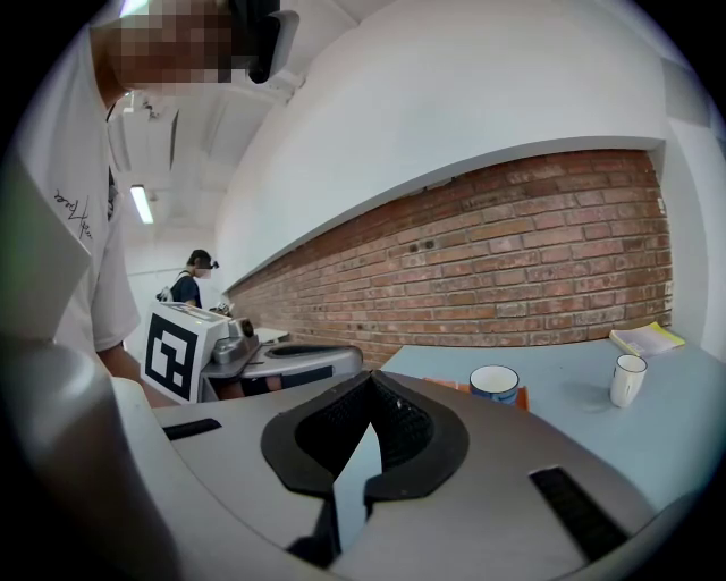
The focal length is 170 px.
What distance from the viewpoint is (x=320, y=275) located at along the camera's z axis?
1.083 meters

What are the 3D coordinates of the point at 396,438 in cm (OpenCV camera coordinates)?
(1.4, 8.0, 7.5)

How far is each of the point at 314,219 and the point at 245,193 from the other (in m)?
1.430

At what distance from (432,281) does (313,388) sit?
660 millimetres

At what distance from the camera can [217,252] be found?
2829 millimetres

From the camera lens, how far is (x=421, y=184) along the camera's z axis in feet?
1.857

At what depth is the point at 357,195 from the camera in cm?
66.5

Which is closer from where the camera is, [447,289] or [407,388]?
[407,388]

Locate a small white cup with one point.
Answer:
(625,381)

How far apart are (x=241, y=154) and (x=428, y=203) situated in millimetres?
2610

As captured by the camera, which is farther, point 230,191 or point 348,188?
point 230,191

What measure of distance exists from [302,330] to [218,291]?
3.182 m

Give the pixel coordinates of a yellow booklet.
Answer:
(647, 337)

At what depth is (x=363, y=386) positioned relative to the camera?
95mm

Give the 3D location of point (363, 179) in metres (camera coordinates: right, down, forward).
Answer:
(-0.027, -0.450, 0.635)

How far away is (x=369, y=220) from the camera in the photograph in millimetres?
807

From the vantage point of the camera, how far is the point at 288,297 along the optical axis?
1.384 m

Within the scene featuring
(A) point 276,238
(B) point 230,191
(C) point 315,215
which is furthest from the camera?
(B) point 230,191

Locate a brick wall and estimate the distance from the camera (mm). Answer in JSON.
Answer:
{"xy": [512, 262], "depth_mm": 491}

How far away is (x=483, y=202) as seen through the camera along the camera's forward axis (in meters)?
0.512
